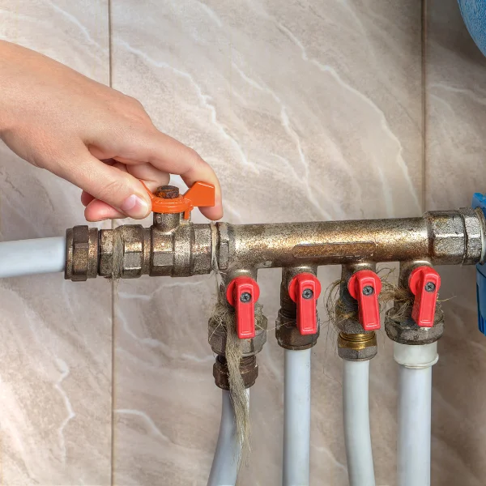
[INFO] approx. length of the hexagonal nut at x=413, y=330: 36 millimeters
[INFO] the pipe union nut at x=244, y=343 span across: 35 millimeters
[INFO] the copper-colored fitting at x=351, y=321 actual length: 60 millimeters
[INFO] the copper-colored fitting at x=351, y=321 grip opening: 24 millimeters
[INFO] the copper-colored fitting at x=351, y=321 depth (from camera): 632 millimeters
